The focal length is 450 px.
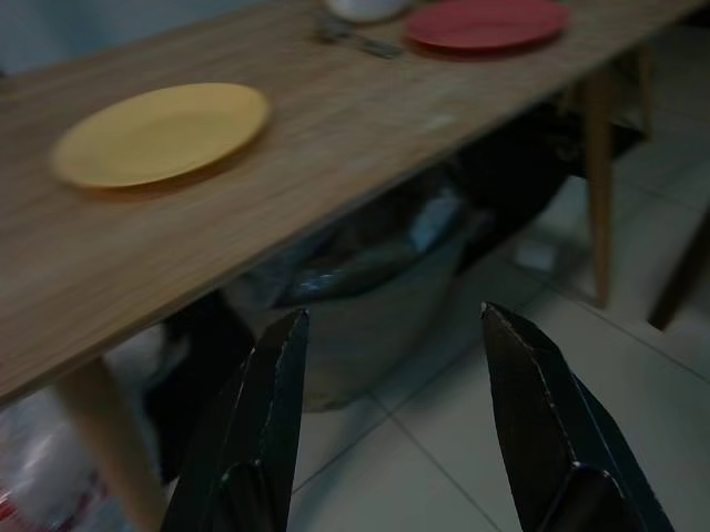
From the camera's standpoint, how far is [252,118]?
0.448 metres

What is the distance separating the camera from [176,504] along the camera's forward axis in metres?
0.061

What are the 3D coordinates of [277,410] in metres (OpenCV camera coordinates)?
(-0.014, 0.025, 0.077)

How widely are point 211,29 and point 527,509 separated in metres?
0.866

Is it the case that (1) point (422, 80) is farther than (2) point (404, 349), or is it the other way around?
(2) point (404, 349)

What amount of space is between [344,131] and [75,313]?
261 mm

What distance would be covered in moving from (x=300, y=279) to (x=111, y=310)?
1.376ft

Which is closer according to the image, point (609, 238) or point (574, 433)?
point (574, 433)

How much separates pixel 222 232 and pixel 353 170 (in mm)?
116

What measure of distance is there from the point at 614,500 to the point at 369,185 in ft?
0.996

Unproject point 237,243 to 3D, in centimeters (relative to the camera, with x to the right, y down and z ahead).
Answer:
(-8.6, -1.4, 31.7)

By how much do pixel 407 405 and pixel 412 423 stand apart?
0.132 feet

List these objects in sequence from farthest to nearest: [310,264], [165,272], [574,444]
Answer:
[310,264], [165,272], [574,444]

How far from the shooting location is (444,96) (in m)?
0.448

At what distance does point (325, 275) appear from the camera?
27.77 inches

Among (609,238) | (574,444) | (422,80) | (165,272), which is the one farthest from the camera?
(609,238)

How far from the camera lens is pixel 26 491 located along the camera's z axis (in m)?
0.643

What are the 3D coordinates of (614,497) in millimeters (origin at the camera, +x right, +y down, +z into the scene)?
(36, 33, 64)

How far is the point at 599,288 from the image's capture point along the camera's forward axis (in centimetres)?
99.9

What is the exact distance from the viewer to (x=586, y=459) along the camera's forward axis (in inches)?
2.62

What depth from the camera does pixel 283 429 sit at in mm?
80

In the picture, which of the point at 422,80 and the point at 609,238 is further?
the point at 609,238

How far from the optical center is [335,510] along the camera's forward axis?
0.766m
